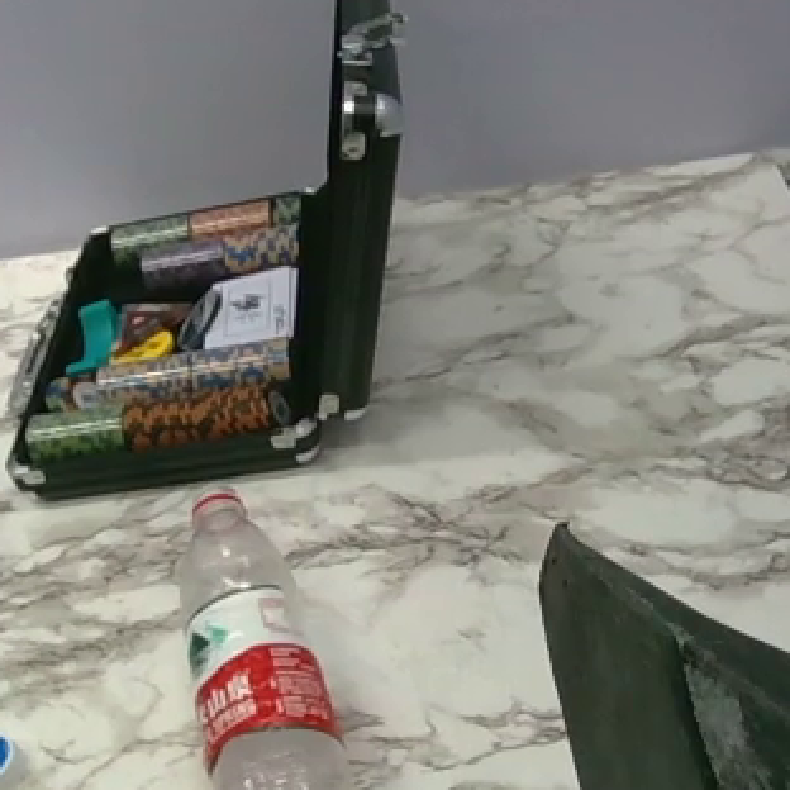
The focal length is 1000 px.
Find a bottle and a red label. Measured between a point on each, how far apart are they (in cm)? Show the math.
Bottle: pixel (274, 750), depth: about 43.4 cm
Red label: pixel (269, 687), depth: about 45.6 cm
Gap in the image plane: about 2.2 cm
Depth gap = 45.6 - 43.4 = 2.2 cm
Total distance = sqrt(gap in the image plane^2 + depth gap^2) = sqrt(2.2^2 + 2.2^2) = 3.1 cm
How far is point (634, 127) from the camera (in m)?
0.80
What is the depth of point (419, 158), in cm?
83.4
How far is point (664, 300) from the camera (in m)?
0.69
